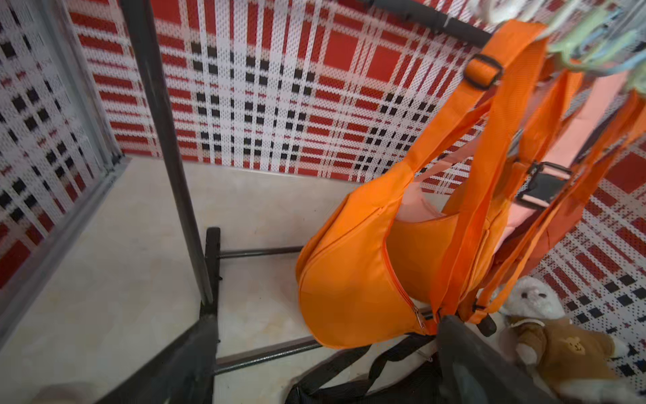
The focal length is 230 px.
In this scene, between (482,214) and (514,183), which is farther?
(514,183)

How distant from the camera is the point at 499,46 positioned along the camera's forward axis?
185 mm

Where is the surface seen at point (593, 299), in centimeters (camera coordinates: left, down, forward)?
(-69.1, 24.1, 58.5)

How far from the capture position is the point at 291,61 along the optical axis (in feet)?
1.728

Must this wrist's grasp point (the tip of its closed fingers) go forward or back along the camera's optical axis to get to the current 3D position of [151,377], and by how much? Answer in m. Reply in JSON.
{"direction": "back", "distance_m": 0.032}

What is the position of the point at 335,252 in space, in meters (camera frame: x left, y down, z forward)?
(-0.011, 0.057, 0.265)

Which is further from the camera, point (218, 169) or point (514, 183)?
point (218, 169)

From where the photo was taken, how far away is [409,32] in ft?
1.707

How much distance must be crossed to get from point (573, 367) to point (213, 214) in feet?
2.634

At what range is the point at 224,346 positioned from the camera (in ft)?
1.200

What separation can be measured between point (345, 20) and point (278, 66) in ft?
0.569

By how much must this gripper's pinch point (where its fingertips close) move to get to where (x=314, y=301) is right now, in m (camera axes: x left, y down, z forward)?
(0.016, 0.074, 0.201)

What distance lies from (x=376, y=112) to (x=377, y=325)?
0.529m

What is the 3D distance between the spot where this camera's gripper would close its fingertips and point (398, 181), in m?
0.175

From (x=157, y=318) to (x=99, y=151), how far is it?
44.6cm

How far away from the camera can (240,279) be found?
447 millimetres

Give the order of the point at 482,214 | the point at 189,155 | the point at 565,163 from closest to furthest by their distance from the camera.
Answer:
the point at 482,214 → the point at 565,163 → the point at 189,155

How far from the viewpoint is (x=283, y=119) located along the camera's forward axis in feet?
2.057

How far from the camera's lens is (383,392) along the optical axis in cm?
37.9

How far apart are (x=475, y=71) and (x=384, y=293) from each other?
0.776 ft

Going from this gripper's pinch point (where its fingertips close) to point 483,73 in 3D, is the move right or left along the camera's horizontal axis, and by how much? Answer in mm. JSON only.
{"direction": "right", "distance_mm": 126}

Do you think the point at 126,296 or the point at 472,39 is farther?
the point at 472,39

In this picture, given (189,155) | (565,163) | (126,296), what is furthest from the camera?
(189,155)

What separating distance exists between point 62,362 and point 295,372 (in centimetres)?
31.7

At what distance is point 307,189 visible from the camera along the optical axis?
689 mm

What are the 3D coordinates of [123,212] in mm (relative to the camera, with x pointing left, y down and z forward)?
(426, 26, 475)

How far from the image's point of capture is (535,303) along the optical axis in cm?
51.3
